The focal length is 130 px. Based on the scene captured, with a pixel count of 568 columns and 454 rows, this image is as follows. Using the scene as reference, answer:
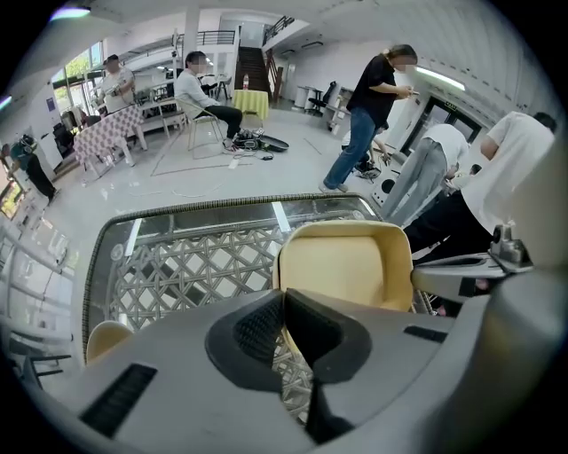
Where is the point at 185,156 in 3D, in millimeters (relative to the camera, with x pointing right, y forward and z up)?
(-1212, 1376, 867)

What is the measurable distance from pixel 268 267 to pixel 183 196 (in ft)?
4.00

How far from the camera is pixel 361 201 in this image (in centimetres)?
32.3

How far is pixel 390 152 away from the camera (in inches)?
126.94

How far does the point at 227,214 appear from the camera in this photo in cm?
22.9

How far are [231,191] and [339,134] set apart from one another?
2.99 meters

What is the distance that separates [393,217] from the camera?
1157 mm

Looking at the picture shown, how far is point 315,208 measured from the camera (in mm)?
279

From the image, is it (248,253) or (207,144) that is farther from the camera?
(207,144)

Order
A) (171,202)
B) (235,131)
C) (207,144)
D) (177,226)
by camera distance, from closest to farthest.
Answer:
(177,226) → (171,202) → (235,131) → (207,144)

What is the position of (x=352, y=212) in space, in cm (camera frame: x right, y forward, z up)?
(16.8, 29.3, 2.9)

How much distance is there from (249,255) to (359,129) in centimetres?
125.2

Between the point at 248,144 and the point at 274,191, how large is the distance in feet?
2.97

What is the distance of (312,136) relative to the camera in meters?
2.44

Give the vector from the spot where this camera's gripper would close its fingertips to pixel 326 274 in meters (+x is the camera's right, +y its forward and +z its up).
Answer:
(0.042, 0.030, -0.003)

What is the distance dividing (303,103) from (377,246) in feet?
16.59

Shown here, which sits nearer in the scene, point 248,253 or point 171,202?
point 248,253

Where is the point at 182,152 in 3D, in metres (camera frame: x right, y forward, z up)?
(-1.324, 1.418, 0.961)

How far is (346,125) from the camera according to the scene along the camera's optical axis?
2402mm

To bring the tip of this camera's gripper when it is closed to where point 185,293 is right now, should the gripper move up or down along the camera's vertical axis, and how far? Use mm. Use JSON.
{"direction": "down", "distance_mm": 41}

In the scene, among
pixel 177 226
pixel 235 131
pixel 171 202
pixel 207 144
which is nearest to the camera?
pixel 177 226

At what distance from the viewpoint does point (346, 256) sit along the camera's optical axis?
0.484ft

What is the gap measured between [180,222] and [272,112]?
3615mm

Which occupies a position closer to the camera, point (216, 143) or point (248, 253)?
point (248, 253)

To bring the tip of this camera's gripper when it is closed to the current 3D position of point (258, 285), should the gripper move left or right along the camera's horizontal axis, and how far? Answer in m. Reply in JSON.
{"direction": "left", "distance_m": 0.040}

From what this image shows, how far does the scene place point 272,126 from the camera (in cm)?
245.4

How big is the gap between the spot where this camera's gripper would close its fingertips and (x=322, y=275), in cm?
4.8
